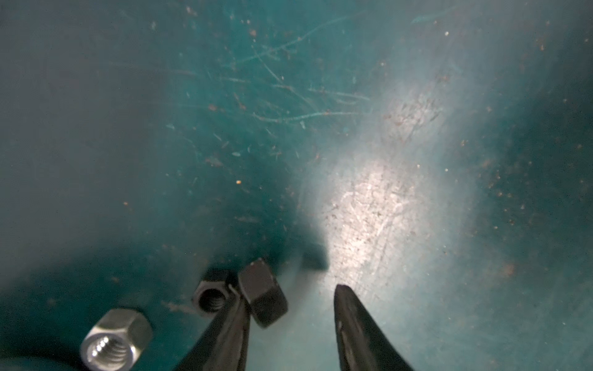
To drag a cursor across this photo from the black nut at (258, 285) to the silver nut at (114, 344), which way would you move the mouse, left or right?
left

Which is horizontally closer to the image's right edge, the silver nut at (114, 344) or the black nut at (258, 285)?
the black nut

If the robot must leave behind whichever item appears nearer the bottom of the photo, which of the silver nut at (114, 344) or the black nut at (258, 285) does it take?
the black nut

If a waterline drawn on the image rose steadily from its bottom edge, which of the silver nut at (114, 344) or the black nut at (258, 285) would it reach last?
the black nut

